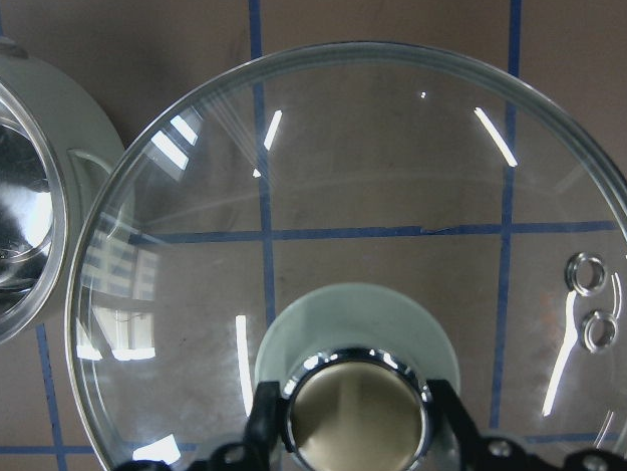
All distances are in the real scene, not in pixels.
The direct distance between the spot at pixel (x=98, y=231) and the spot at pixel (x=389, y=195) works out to 0.295 m.
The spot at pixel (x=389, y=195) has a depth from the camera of 0.441 m.
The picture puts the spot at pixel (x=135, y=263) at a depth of 0.218 m.
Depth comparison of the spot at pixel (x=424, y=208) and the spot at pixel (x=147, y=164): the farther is the spot at pixel (x=424, y=208).
